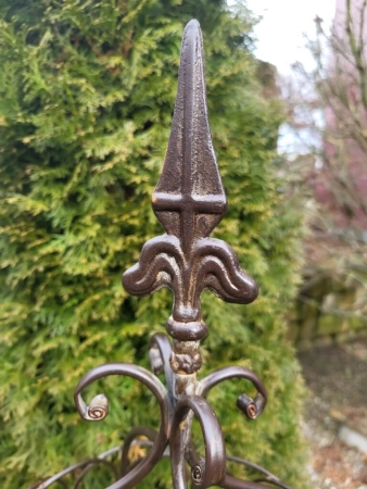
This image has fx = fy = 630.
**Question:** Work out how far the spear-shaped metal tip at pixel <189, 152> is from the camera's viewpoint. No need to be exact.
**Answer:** Approx. 30 cm

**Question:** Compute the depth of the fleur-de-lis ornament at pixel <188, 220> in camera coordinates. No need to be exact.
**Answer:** Approx. 30 cm

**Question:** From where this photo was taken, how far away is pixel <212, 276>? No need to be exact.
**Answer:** Approx. 31 cm

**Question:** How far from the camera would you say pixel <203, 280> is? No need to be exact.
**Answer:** Approx. 31 cm

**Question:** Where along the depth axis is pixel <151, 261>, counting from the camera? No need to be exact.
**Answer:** Approx. 31 cm

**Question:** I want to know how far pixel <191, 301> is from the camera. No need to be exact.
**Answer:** Approx. 31 cm

